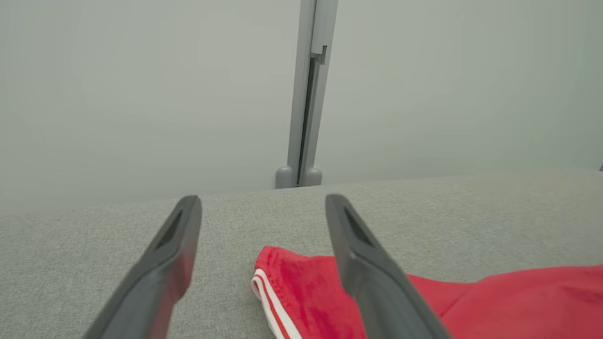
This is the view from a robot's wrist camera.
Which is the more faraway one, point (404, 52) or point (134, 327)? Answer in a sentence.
Of the pair point (404, 52) and point (134, 327), the one farther out is point (404, 52).
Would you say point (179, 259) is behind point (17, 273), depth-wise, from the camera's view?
nope
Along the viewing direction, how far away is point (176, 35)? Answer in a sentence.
Point (176, 35) is at a depth of 21.6 in.
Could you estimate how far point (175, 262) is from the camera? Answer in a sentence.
The range from the camera to point (175, 262) is 3.0 in.
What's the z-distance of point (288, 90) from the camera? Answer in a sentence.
From where the picture was taken, point (288, 90) is about 26.0 in away.
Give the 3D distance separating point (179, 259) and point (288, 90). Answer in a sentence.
As the crow flies, point (179, 259) to point (288, 90) is 24.2 in.
